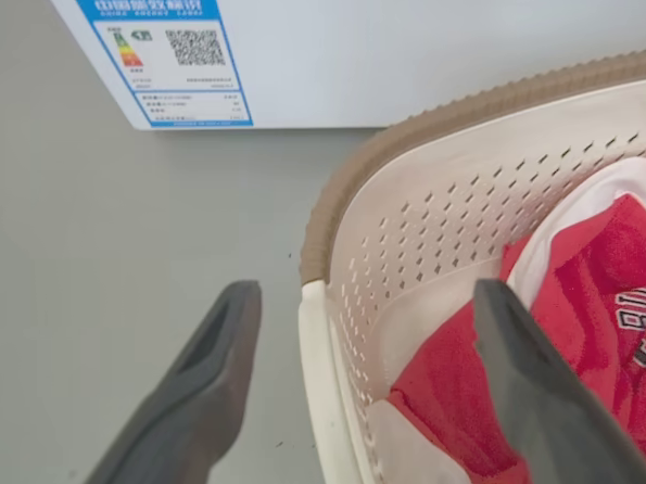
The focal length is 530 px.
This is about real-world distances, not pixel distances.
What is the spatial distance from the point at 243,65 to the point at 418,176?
0.438 ft

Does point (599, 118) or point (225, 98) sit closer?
point (599, 118)

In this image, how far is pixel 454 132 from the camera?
238 millimetres

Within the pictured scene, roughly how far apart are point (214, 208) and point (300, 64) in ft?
0.392

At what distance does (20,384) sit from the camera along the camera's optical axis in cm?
34.7

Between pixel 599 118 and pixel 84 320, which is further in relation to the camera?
pixel 84 320

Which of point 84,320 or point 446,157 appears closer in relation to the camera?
point 446,157

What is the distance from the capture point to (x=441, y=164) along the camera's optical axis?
0.247m

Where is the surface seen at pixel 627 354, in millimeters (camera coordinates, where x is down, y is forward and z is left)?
(56, 251, -150)

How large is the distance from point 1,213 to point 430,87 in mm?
309

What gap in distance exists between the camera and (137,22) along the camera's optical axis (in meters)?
0.283

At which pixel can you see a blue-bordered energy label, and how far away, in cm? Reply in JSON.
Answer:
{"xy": [165, 59], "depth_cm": 30.9}

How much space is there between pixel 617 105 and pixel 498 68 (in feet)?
0.269

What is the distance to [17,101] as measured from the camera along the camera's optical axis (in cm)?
41.9

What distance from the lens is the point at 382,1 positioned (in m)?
0.261

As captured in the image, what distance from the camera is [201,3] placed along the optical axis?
0.885 feet

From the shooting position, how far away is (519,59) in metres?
0.292

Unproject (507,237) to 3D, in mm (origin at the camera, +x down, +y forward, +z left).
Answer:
(-3, 305, -109)
